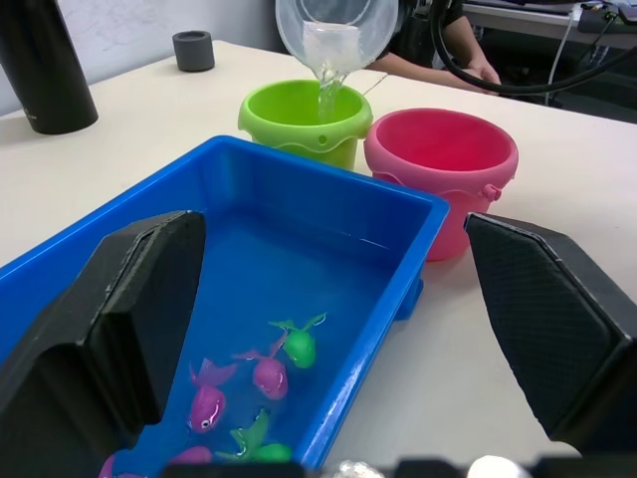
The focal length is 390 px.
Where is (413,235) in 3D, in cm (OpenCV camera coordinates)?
(6.8, 0.0, 27.8)

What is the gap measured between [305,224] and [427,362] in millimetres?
143

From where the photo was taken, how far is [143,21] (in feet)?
2.421

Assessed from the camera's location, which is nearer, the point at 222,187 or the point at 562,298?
the point at 562,298

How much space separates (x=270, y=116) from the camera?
1.258 feet

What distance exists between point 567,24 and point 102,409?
1239 millimetres

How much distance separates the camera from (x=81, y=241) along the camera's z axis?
0.802ft

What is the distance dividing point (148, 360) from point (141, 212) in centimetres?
23.6

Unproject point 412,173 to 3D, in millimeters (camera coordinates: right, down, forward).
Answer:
(68, -43, 281)

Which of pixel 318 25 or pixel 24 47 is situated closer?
pixel 318 25

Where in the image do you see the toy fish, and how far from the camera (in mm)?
(269, 372), 224 mm

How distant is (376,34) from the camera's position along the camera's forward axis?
0.297 meters

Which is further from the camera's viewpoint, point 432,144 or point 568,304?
point 432,144

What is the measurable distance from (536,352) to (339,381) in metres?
0.110

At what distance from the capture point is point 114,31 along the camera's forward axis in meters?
0.705

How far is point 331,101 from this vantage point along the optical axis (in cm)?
35.1

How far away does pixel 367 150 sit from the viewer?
0.307 meters

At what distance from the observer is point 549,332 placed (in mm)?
68
